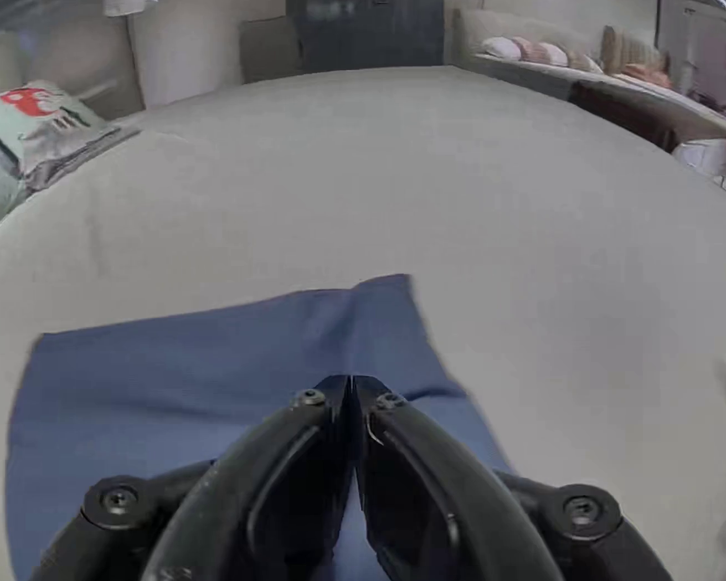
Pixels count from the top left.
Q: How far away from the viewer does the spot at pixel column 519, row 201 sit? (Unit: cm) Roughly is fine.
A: I'd estimate 28 cm.
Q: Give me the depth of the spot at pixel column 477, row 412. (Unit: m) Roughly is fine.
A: 0.14 m or so.
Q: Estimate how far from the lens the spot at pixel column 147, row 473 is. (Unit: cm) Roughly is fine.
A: About 11 cm.
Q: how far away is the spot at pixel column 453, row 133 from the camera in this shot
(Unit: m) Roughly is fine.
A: 0.43 m, roughly.
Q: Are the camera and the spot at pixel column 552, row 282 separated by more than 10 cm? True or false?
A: True
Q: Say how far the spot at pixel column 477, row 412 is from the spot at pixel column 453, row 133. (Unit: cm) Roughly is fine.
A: Just about 42 cm.
